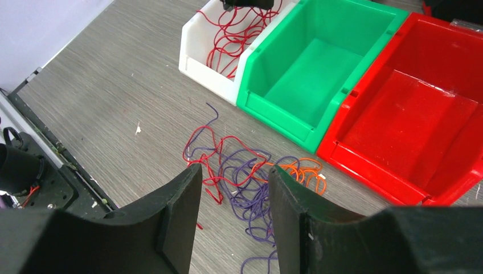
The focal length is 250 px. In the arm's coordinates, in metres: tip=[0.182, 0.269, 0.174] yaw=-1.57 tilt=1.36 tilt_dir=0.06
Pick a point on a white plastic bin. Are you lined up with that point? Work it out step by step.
White plastic bin: at (198, 32)
Spot straight below the gripper: (270, 217)
Error right in the picture ≈ -0.079 m
Error up in the picture ≈ 0.251 m
Picture right, in the arm's axes = (cos(yaw), sin(yaw)) = (cos(-1.57), sin(-1.57)) = (0.001, -1.000)
Picture up, in the arm's axes = (-sin(yaw), cos(yaw)) = (1.000, 0.001)
Move = error right · picture right + error up · picture up = -0.079 · (0.001, -1.000) + 0.251 · (1.000, 0.001) = (0.251, 0.079) m
New position = tip + move = (0.182, 0.269) + (0.251, 0.079) = (0.433, 0.348) m
Distance to move = √(0.251² + 0.079²) = 0.263 m
Lined up (within 0.02 m)? 0.263 ≥ 0.02, so no
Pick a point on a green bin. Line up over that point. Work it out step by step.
Green bin: at (312, 58)
Spot straight below the gripper: (270, 217)
Error right in the picture ≈ 0.079 m
Error up in the picture ≈ 0.221 m
Picture right, in the arm's axes = (cos(yaw), sin(yaw)) = (cos(-1.57), sin(-1.57)) = (0.001, -1.000)
Picture up, in the arm's axes = (-sin(yaw), cos(yaw)) = (1.000, 0.001)
Move = error right · picture right + error up · picture up = 0.079 · (0.001, -1.000) + 0.221 · (1.000, 0.001) = (0.221, -0.079) m
New position = tip + move = (0.182, 0.269) + (0.221, -0.079) = (0.403, 0.190) m
Distance to move = √(0.221² + (-0.079)²) = 0.235 m
Lined up before the move (within 0.02 m)? 0.235 ≥ 0.02, so no
